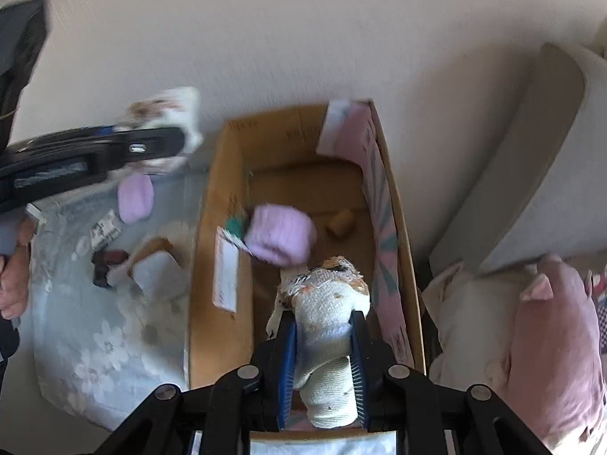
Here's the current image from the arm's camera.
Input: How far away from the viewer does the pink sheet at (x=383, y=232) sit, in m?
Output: 0.240 m
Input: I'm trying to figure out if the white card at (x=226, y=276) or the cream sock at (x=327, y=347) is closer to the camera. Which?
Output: the cream sock
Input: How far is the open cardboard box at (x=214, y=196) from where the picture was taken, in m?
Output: 0.242 m
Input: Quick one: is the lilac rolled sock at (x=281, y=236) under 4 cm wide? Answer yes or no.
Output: no
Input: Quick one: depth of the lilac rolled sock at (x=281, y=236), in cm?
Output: 26.4 cm
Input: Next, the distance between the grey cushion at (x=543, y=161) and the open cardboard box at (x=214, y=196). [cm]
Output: 37.3 cm
